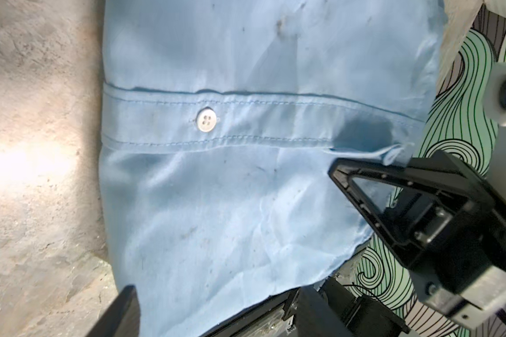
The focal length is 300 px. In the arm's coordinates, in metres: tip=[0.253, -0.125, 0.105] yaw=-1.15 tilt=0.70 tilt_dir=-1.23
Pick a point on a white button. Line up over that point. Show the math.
White button: pixel (205, 122)
Where the gripper would land: (115, 179)
Offset right in the picture ≈ 0.045 m
Offset up in the picture ≈ 0.019 m
Picture right, in the arm's axes = (cos(yaw), sin(yaw)) = (cos(-1.15), sin(-1.15)) = (0.408, -0.913)
Picture up, in the arm's axes = (-sin(yaw), cos(yaw)) = (0.913, 0.408)
Move = offset right × picture right + offset up × picture up = 0.045 × (0.408, -0.913) + 0.019 × (0.913, 0.408) = (0.036, -0.033) m
Target = tip + move = (0.253, -0.125) + (0.036, -0.033) = (0.289, -0.158) m
Distance to move = √(0.036² + (-0.033)²) = 0.049 m
Lined up to begin with (within 0.02 m)? 0.049 ≥ 0.02, so no
